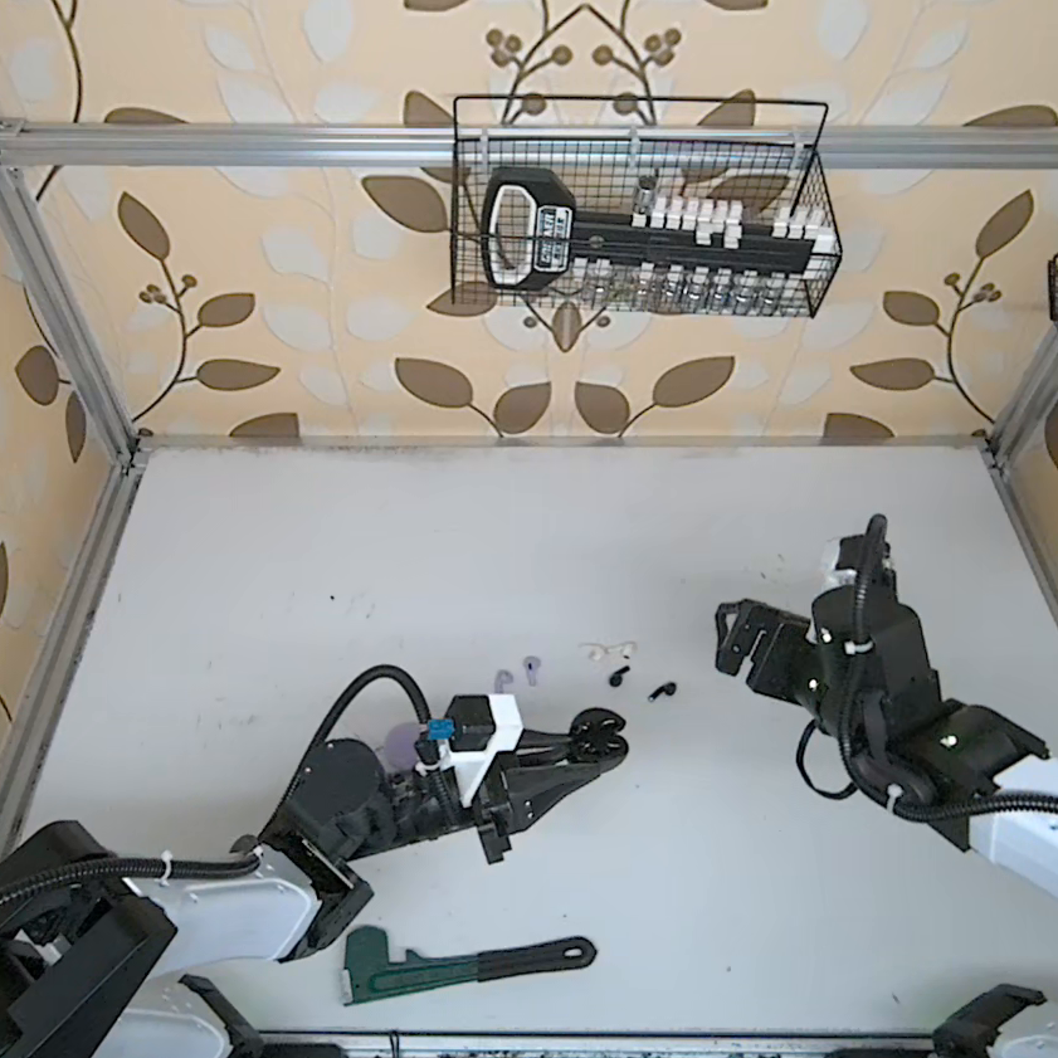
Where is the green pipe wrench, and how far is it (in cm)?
(371, 971), 80.1 cm
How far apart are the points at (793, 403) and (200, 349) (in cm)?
75.7
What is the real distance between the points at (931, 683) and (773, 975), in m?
0.357
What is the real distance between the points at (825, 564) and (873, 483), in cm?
18.2
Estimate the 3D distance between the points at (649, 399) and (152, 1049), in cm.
91.3
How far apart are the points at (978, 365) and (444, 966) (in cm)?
94.5
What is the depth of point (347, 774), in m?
0.636
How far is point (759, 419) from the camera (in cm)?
123.7
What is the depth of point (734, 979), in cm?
81.8
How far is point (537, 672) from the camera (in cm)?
100.7
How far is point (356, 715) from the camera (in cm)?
73.4
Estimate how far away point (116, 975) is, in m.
0.442
